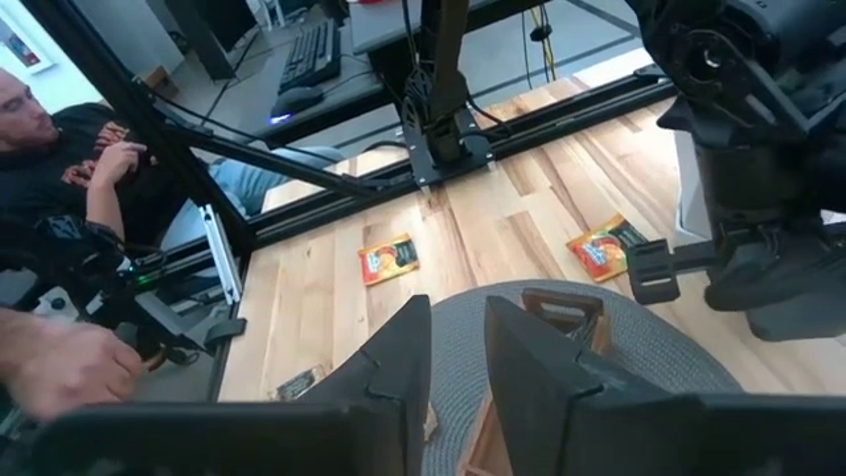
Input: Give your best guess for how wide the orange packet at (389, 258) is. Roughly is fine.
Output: 76 mm
